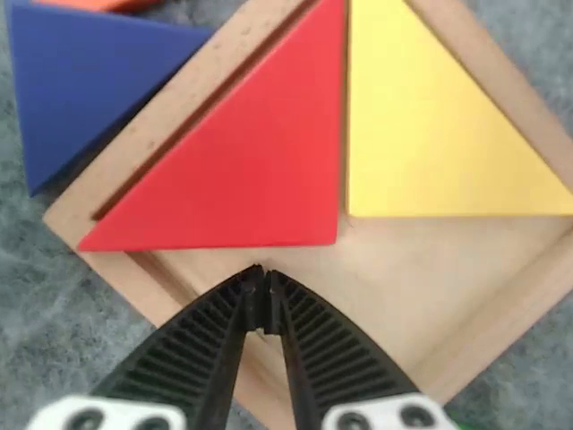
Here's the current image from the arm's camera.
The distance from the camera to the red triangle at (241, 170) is 12.4 cm.
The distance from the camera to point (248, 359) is 13.7 cm.
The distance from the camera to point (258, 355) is 13.8 cm.
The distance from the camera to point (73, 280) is 13.0 cm.
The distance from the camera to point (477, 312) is 13.4 cm.
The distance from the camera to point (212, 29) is 13.3 cm.
